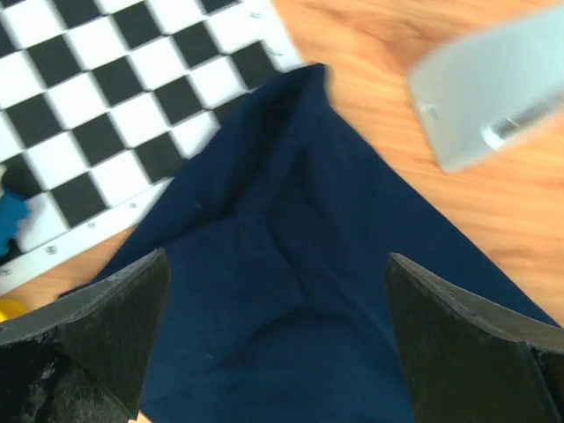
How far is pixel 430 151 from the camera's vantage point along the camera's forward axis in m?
0.366

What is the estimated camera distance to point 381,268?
0.327 m

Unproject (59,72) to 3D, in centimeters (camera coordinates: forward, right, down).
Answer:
(31.3, -18.4, -11.5)

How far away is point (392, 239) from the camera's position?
32.8 cm

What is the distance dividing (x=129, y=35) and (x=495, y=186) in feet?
1.204

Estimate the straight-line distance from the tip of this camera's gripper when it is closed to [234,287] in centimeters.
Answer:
16.7

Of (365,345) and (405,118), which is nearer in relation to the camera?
(365,345)

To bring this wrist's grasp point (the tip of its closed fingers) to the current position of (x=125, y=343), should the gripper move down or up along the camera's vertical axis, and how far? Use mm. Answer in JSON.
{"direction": "down", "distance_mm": 18}

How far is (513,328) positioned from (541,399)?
2.1 centimetres

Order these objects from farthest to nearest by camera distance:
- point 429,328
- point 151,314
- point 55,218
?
point 55,218, point 151,314, point 429,328

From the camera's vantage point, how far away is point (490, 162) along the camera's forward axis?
14.79 inches

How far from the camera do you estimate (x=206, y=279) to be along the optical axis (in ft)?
1.007

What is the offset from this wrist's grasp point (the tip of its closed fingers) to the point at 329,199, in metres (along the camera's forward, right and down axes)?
(0.167, 0.041, -0.029)

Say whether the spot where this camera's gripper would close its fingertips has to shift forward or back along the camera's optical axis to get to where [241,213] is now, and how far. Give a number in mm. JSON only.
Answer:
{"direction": "forward", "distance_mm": 167}

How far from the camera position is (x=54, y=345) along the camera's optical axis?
71 millimetres

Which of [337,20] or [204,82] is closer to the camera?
[204,82]

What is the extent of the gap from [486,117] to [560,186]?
0.535ft

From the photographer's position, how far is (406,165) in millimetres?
361

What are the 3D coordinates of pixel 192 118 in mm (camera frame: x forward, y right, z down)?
(329, -77, -80)

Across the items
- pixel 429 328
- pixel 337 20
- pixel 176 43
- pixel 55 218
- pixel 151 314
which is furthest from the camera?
pixel 337 20

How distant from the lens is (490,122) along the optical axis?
294mm

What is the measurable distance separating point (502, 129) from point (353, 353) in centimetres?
22.2

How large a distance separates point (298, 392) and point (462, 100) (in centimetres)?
27.5

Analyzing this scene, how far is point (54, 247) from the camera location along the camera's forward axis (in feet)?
0.995

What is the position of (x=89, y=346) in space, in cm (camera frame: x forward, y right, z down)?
(8.5, -4.4, 3.1)

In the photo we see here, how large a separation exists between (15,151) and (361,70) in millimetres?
307

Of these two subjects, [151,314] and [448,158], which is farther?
[448,158]
